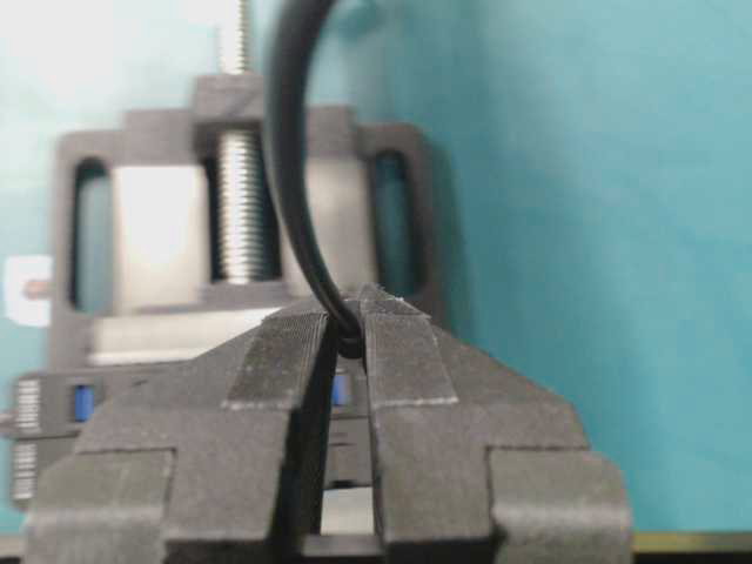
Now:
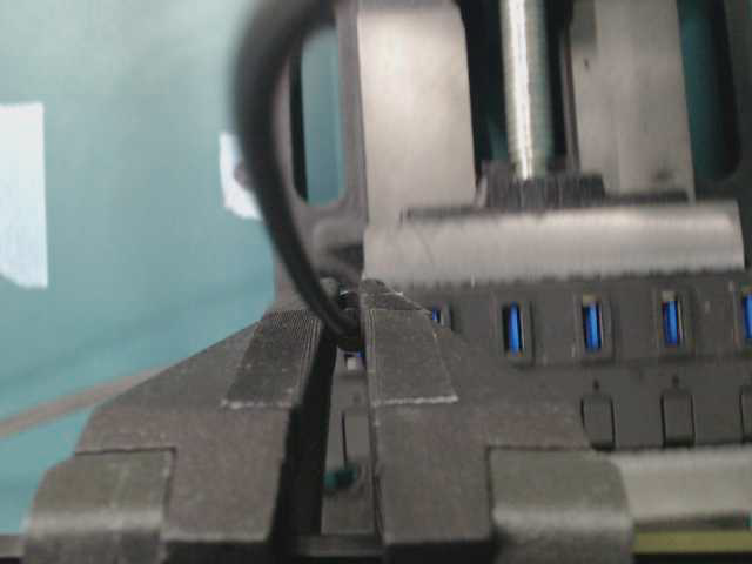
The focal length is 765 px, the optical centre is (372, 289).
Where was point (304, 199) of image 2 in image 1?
[75, 308]
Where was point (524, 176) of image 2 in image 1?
[234, 283]
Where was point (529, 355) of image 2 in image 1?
hidden
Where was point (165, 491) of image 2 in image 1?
on the gripper
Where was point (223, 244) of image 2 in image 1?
[8, 349]
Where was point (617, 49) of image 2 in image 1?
[320, 199]
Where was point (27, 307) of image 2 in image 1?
out of view
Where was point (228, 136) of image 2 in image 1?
[21, 264]
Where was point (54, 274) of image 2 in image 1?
out of view
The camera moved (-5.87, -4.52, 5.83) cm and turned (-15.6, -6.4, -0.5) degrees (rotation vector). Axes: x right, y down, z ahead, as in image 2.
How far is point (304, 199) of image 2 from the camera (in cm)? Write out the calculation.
Same point in image 1: (75, 308)
Lens distortion: small
Without the rotation = (75, 308) rotated by (15.6, 6.4, 0.5) degrees = (163, 96)
Disparity in x = 163 - 304 = -141 px
Pixels from centre = 163 - 372 = -209 px
Depth = (focal length · move right - pixels from centre · move ahead) / disparity = (765 · (-5.87) - (-209) · 5.83) / (-141) = (-4490.55 - (-1218.47)) / (-141) = -3272.08 / (-141) = 23.2 cm
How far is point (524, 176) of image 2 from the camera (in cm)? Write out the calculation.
Same point in image 1: (234, 283)
Lens distortion: small
Without the rotation = (234, 283) rotated by (15.6, 6.4, 0.5) degrees = (319, 69)
Disparity in x = 319 - 524 = -205 px
Pixels from centre = 319 - 372 = -53 px
Depth = (focal length · move right - pixels from centre · move ahead) / disparity = (765 · (-5.87) - (-53) · 5.83) / (-205) = (-4490.55 - (-308.99)) / (-205) = -4181.56 / (-205) = 20.4 cm
